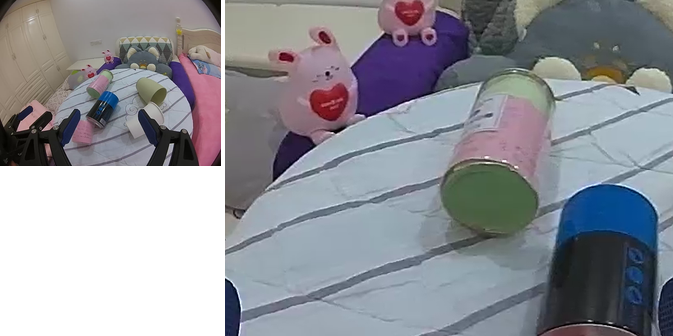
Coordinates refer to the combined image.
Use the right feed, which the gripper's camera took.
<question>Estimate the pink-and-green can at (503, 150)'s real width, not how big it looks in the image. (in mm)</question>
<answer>Approximately 59 millimeters</answer>
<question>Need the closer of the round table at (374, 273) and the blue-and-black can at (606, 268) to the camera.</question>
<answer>The blue-and-black can</answer>
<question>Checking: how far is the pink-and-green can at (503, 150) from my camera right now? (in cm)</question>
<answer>Approximately 32.6 centimeters</answer>
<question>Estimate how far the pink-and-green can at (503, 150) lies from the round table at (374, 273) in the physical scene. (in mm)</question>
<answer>Approximately 115 millimeters</answer>
